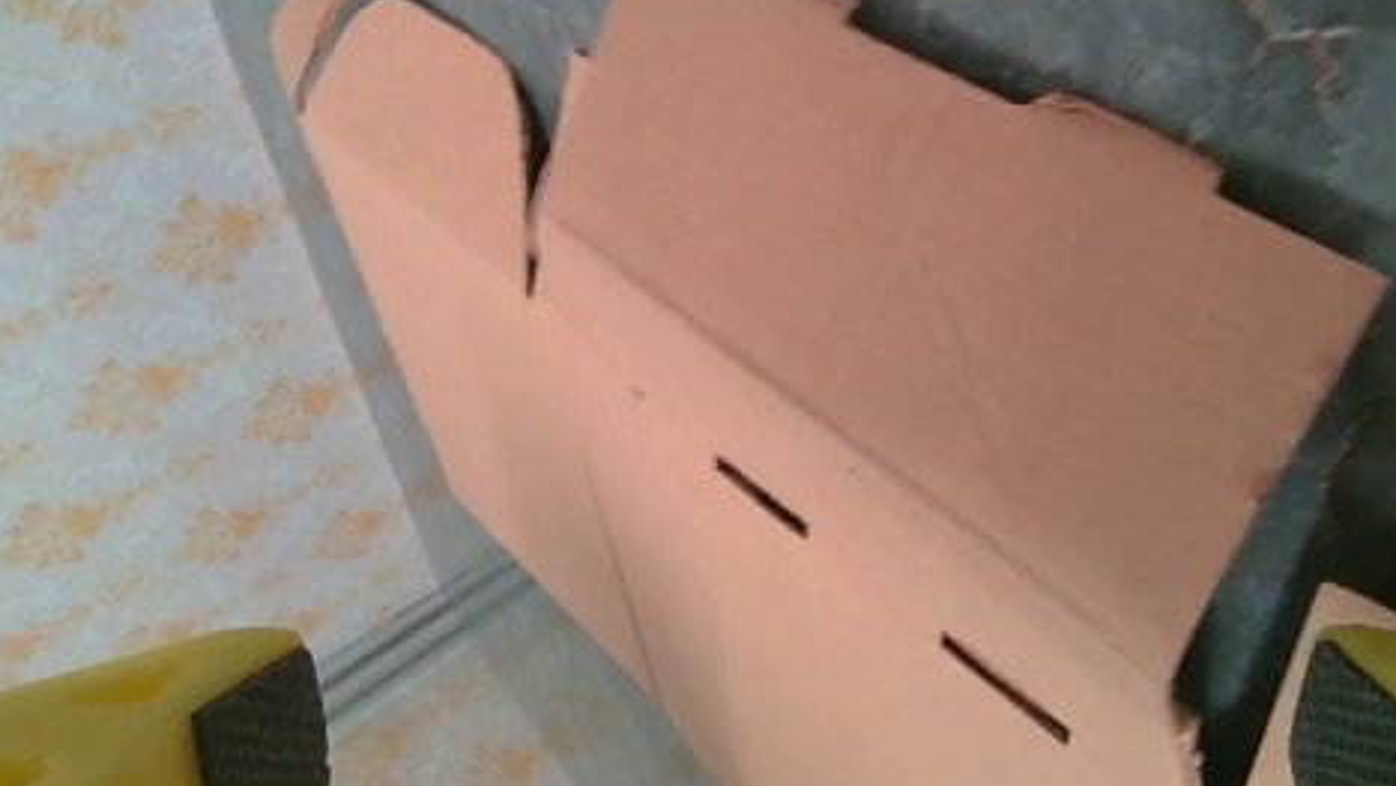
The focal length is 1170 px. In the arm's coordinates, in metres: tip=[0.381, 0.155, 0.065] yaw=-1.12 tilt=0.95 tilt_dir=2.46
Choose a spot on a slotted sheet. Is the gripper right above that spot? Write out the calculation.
Slotted sheet: at (943, 309)
Where the gripper would land: (1091, 456)
Error right in the image ≈ -0.021 m
Error up in the image ≈ 0.000 m
Image right, in the arm's axes = (cos(yaw), sin(yaw)) = (cos(-1.12), sin(-1.12)) = (0.436, -0.900)
Image up, in the arm's axes = (-sin(yaw), cos(yaw)) = (0.900, 0.436)
Move = error right · image right + error up · image up = -0.021 · (0.436, -0.900) + 0.000 · (0.900, 0.436) = (-0.009, 0.019) m
Target = tip + move = (0.381, 0.155) + (-0.009, 0.019) = (0.372, 0.174) m
Length of the move = √((-0.009)² + 0.019²) = 0.021 m
Lined up (within 0.02 m)? 0.021 ≥ 0.02, so no
